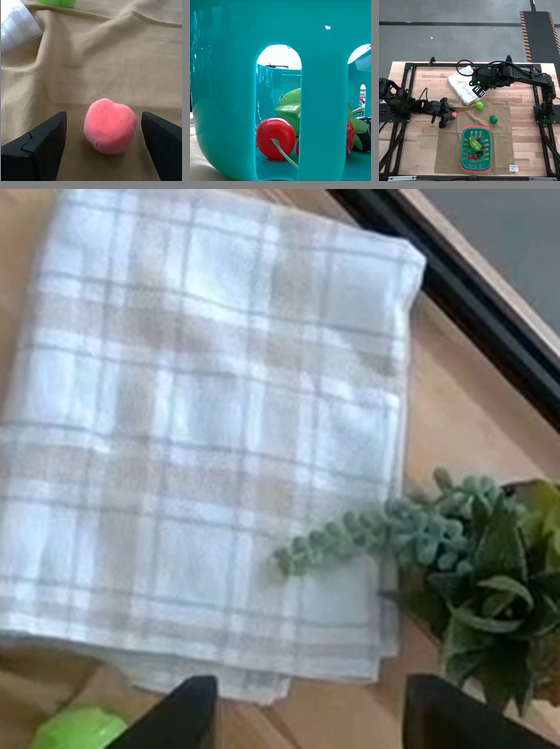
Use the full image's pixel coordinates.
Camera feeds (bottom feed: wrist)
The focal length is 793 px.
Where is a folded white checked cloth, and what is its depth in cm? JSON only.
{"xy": [210, 423], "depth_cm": 39.0}
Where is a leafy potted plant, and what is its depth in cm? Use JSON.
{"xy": [522, 572], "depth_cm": 32.9}
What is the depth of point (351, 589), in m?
0.393
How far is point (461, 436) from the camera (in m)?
0.435
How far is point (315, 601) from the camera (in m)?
0.387
